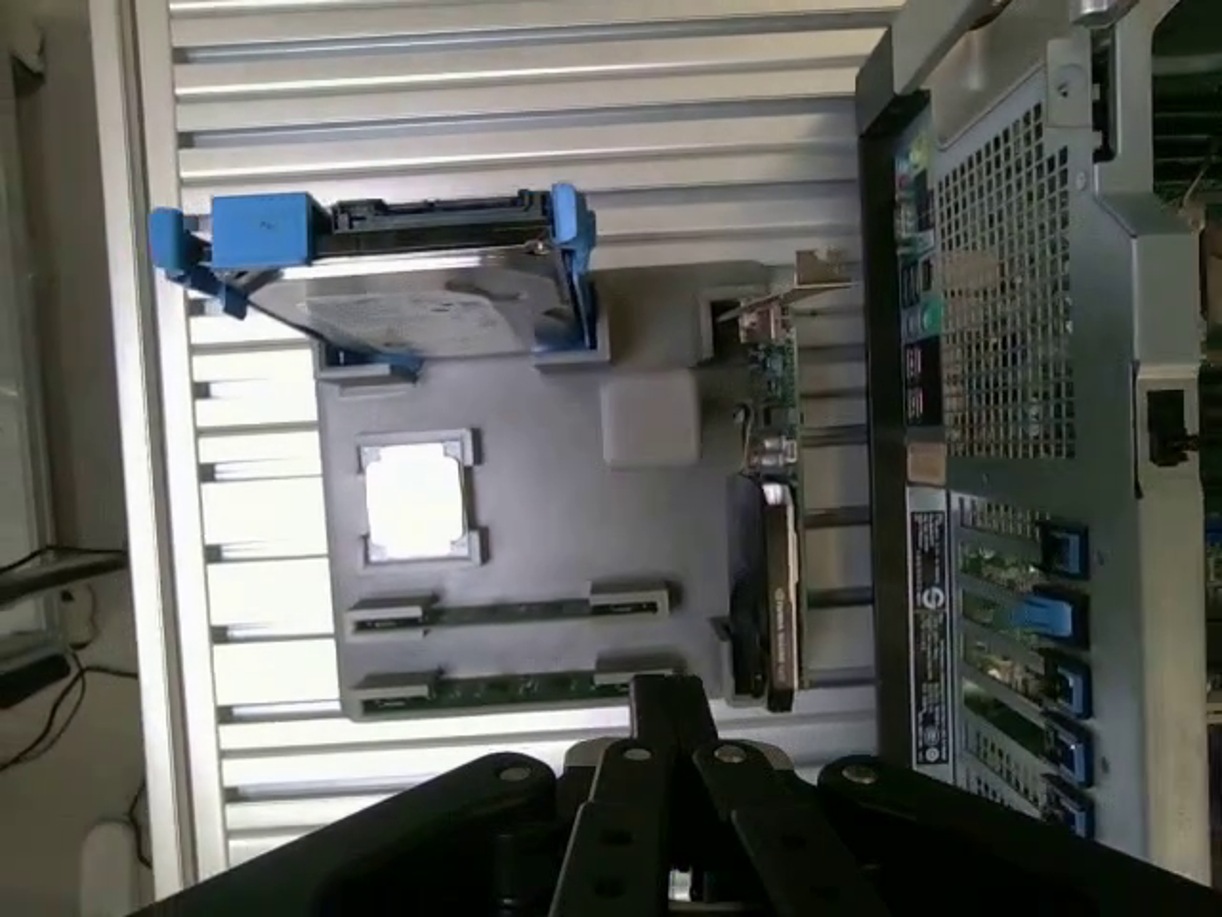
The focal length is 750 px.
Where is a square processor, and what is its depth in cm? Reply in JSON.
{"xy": [417, 505], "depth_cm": 34.2}
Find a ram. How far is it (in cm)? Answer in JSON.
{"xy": [512, 690], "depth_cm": 34.9}
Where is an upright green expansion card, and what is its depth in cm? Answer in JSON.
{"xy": [774, 392], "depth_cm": 28.8}
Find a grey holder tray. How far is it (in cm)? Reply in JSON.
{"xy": [650, 409], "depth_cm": 21.6}
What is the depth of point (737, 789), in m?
0.10
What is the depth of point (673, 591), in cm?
35.5
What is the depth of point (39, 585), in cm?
105.5
